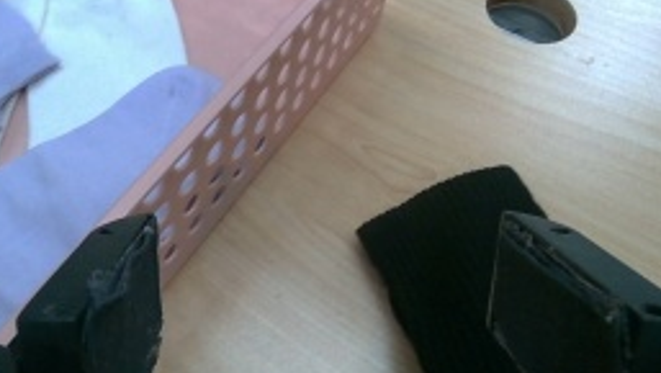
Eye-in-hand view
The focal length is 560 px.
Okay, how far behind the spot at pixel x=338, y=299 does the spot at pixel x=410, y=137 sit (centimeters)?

4.6

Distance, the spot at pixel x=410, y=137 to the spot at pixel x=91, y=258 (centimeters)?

21.0

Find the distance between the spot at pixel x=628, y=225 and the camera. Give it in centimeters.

26.1

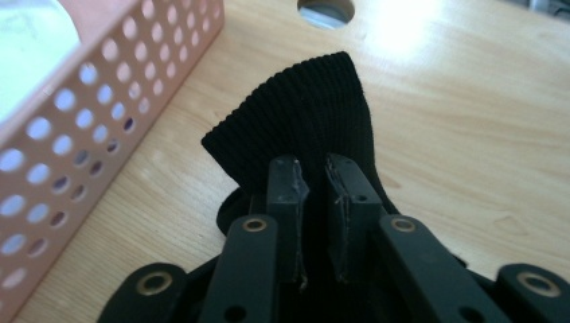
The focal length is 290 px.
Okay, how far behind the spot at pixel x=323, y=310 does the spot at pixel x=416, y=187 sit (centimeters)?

9.6

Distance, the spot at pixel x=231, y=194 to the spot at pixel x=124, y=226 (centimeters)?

6.5

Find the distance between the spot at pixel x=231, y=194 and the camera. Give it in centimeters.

17.5

